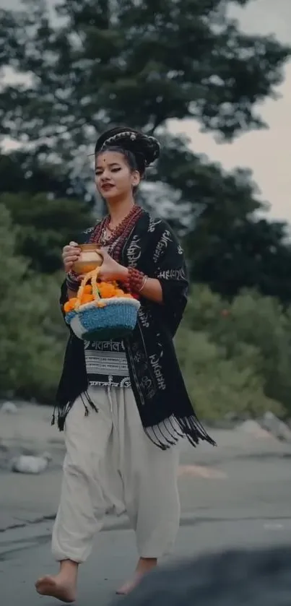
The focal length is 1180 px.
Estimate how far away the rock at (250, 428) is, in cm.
1176.6
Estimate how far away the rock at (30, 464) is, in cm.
767.2
